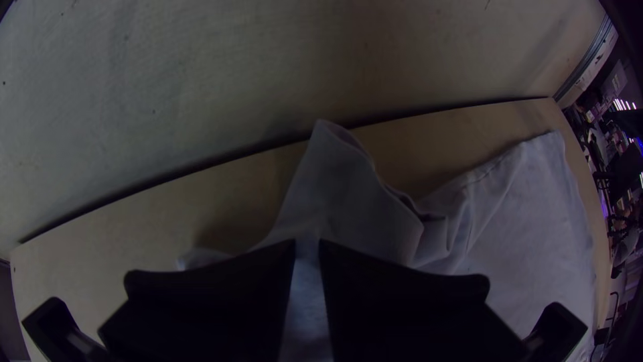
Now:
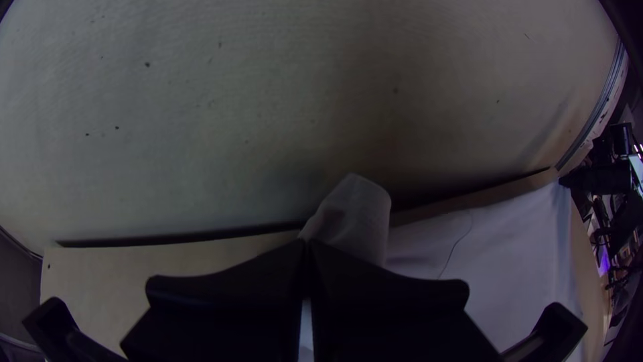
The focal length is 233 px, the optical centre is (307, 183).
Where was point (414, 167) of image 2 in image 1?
[393, 57]
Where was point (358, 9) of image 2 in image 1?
out of view
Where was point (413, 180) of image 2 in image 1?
[394, 79]
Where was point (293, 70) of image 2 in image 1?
out of view
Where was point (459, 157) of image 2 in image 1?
[452, 51]
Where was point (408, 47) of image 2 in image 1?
out of view
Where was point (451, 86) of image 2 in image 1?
out of view
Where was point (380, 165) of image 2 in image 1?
[340, 49]
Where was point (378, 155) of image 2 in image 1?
[333, 32]
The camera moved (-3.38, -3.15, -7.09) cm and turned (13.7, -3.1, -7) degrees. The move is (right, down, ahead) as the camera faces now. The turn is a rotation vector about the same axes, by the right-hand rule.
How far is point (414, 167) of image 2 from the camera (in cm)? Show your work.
Same point in image 1: (393, 57)
Lens distortion: too large to triangulate
Depth by eye ≈ 23.2 cm
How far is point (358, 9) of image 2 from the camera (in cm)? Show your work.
Same point in image 1: out of view, so can't triangulate
Depth by eye ≈ 10.0 cm
